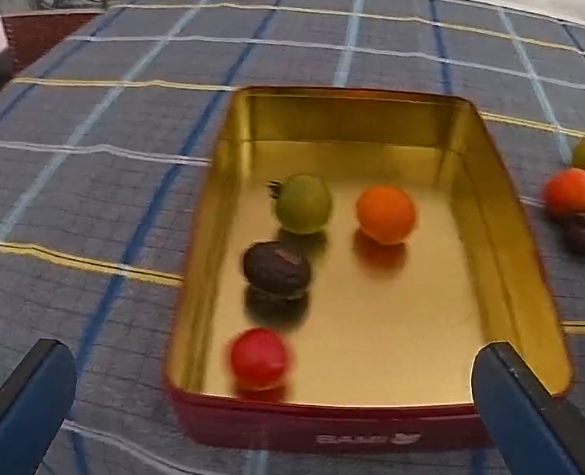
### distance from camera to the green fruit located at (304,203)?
Maybe 28.7 cm.

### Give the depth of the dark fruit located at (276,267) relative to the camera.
It's 25.5 cm away.

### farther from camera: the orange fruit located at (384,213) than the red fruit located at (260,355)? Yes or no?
Yes

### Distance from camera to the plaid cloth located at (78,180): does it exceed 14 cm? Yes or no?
Yes

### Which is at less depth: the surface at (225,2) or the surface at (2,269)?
The surface at (2,269) is closer to the camera.

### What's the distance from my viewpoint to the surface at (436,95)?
Around 33.7 cm.

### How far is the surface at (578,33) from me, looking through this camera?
Around 58.7 cm.

